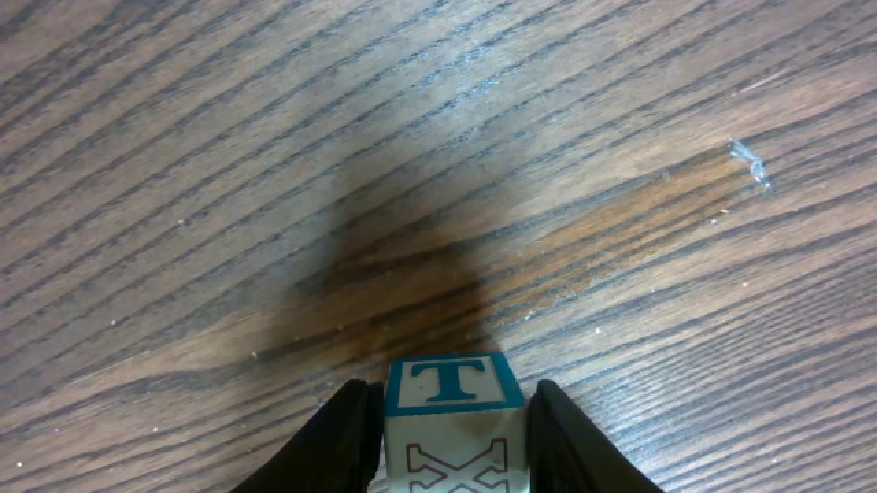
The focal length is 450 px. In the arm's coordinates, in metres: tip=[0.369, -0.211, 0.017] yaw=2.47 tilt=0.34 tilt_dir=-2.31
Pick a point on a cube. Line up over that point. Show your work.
Cube: at (455, 397)
Spot straight below the gripper: (435, 404)
Offset right in the picture ≈ 0.005 m
Offset up in the picture ≈ 0.002 m
Picture right, in the arm's axes = (cos(yaw), sin(yaw)) = (cos(2.47), sin(2.47)) = (-0.783, 0.622)
Picture up, in the arm's axes = (-sin(yaw), cos(yaw)) = (-0.622, -0.783)
Move = offset right * picture right + offset up * picture up = 0.005 * (-0.783, 0.622) + 0.002 * (-0.622, -0.783) = (-0.005, 0.002) m
Goal = tip + move = (0.369, -0.211) + (-0.005, 0.002) = (0.364, -0.209) m
Distance to move = sqrt((-0.005)^2 + 0.002^2) = 0.005 m
Lined up already (within 0.02 m)? 0.005 < 0.02, so yes
